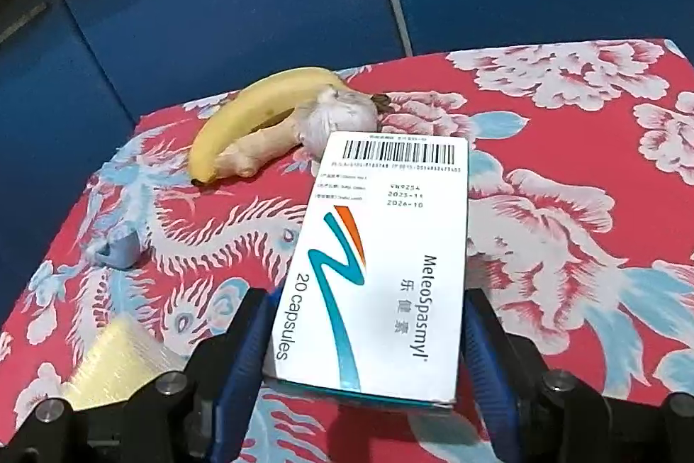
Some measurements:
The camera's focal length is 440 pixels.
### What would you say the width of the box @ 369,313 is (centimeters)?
around 4.8 centimeters

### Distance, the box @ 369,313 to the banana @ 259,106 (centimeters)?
around 26.3 centimeters

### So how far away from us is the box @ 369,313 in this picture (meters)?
around 0.109 meters

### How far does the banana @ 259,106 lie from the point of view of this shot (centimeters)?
around 33.7 centimeters

